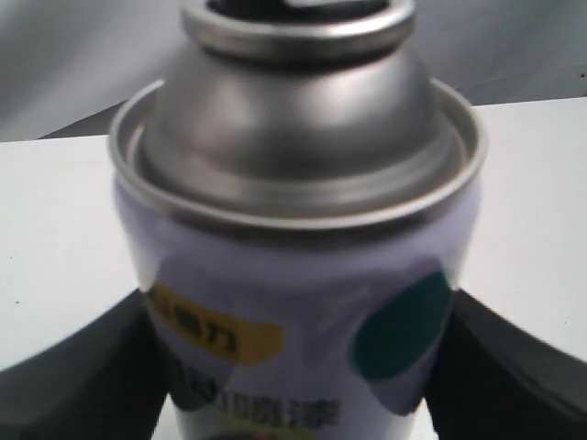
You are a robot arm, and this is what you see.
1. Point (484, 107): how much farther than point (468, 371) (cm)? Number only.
29.7
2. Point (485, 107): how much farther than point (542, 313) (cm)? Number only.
17.8
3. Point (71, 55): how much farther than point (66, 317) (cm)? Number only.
34.2
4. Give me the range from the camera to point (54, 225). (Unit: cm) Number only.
25.9
